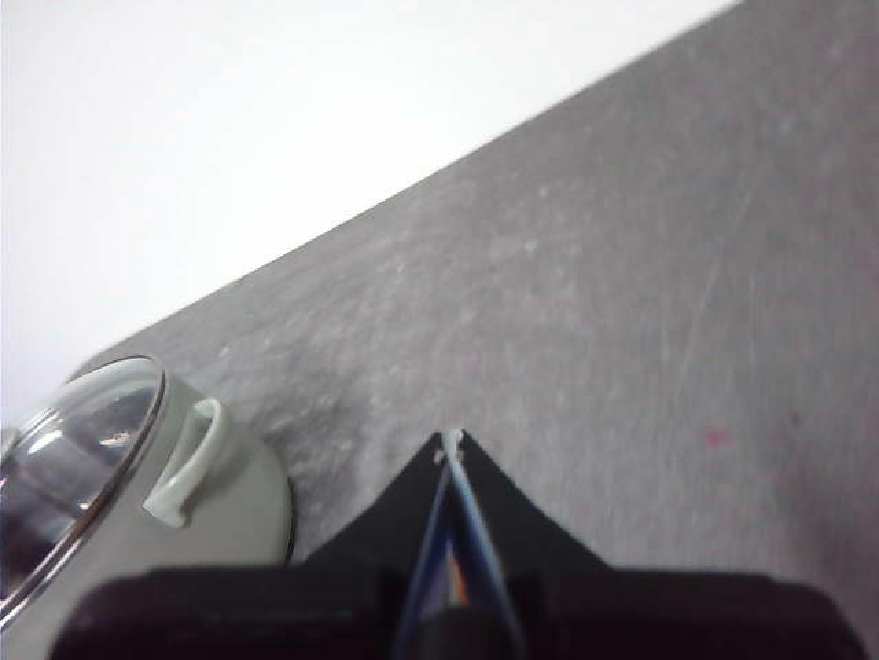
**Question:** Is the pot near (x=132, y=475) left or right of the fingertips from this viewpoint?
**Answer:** left

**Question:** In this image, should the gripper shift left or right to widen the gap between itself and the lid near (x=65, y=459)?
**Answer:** right

